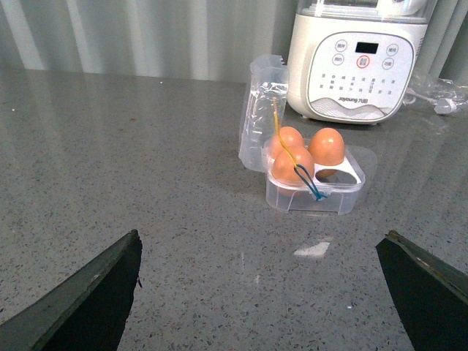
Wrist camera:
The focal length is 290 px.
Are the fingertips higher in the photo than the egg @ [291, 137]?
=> No.
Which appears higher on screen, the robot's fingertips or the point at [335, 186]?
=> In the picture, the point at [335, 186] appears higher than the robot's fingertips.
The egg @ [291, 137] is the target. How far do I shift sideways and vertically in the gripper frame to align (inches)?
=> Go 2.1 in right and 1.9 in down.
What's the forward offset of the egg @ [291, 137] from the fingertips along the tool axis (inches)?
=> Estimated 8.6 in.
